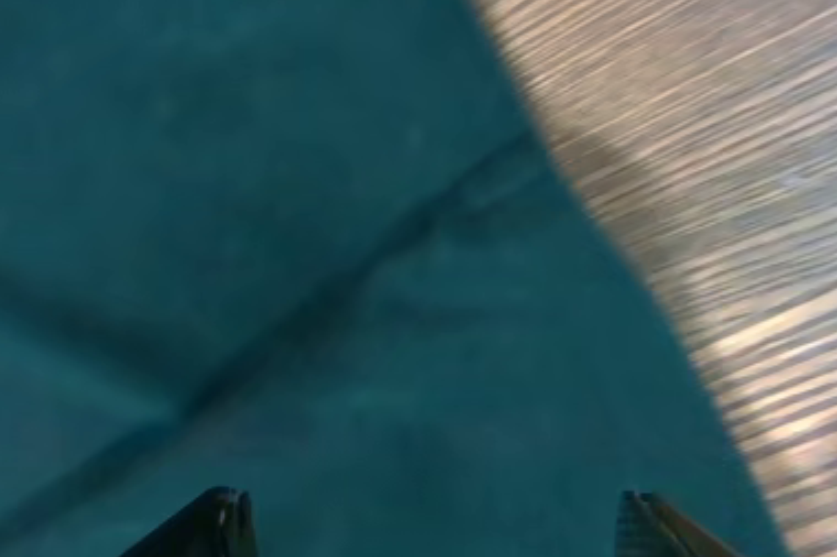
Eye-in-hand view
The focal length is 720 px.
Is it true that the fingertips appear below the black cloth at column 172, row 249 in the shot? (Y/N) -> Y.
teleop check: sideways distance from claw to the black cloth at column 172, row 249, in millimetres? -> Roughly 72 mm left.
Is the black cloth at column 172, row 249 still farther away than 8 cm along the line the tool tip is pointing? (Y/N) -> Y
